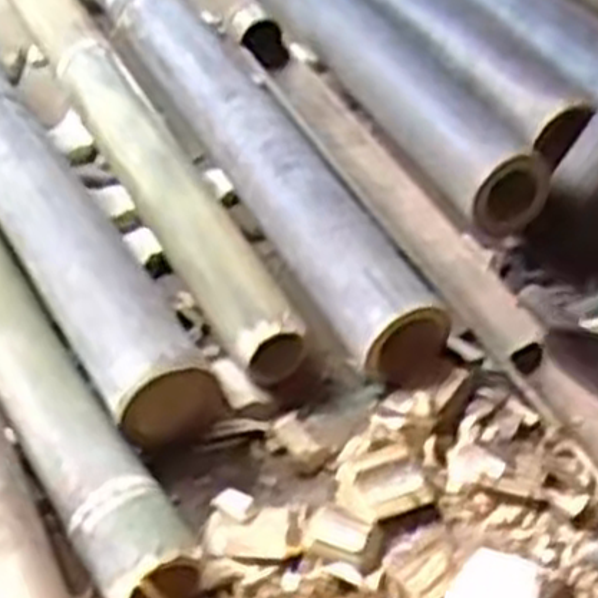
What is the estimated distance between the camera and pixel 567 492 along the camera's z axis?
0.70m

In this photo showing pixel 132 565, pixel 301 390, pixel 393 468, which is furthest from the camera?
pixel 301 390

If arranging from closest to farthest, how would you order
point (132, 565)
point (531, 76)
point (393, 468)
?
point (132, 565) → point (393, 468) → point (531, 76)

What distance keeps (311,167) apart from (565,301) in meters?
0.22

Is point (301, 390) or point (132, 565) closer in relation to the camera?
point (132, 565)

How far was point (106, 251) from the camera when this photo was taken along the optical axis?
0.81 meters

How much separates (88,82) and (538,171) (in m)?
0.43

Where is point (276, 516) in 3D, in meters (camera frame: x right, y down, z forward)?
(-0.015, 0.140, 0.711)

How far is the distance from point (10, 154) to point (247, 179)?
19.1 centimetres

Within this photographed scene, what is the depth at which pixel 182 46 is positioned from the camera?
1.00 m

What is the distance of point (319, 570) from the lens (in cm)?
67.8

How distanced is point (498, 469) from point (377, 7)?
532 mm

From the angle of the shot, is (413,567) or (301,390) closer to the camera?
(413,567)

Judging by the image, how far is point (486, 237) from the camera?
0.86 metres

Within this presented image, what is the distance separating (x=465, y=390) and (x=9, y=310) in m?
0.33

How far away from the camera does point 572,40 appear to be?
98.4 centimetres

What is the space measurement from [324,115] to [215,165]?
0.11 meters

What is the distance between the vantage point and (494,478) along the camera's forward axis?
0.71m

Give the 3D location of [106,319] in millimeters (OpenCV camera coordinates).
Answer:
(-133, 14, 758)

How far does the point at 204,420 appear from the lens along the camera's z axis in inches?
29.85

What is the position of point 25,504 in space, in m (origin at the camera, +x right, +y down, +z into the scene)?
(-0.168, 0.125, 0.676)

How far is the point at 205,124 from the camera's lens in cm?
94.0
